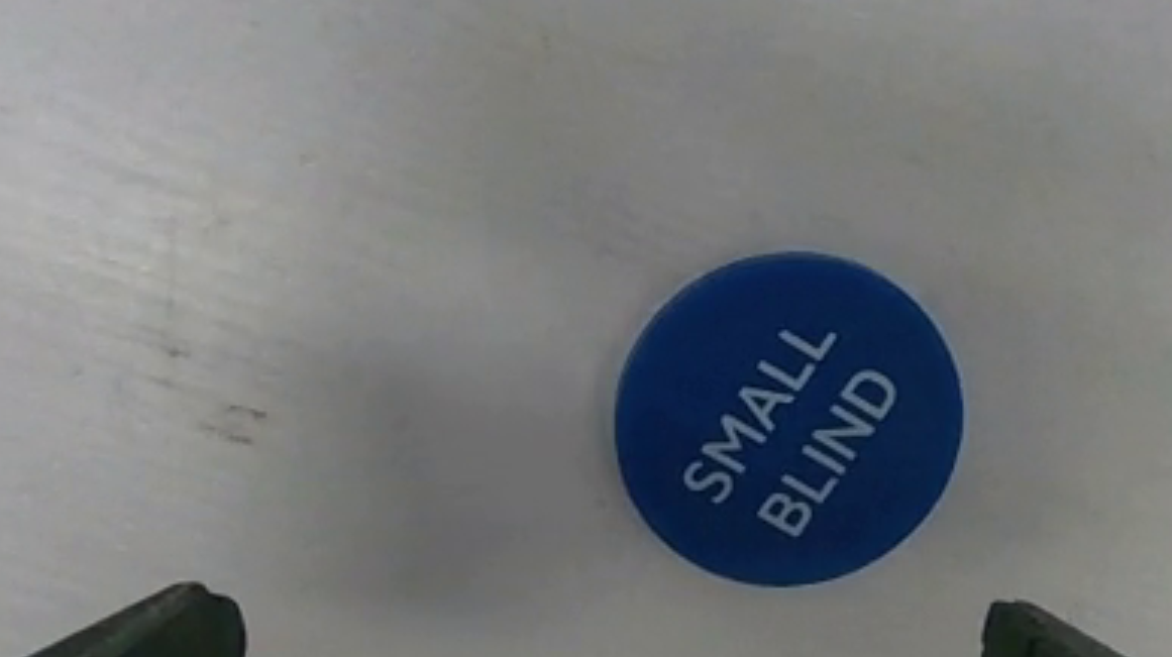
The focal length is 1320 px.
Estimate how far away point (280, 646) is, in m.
0.20
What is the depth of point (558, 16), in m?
0.17
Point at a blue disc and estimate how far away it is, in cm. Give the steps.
Position in the image: (791, 398)
Edge pixels: (616, 419), (961, 419)
Span in pixels = 961 - 616 = 345 px
Real span ≈ 4.9 cm
Depth = focal length * real span / span in pixels = 1320 * 4.9 / 345 = 18.7 cm
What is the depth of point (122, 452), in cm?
18.6
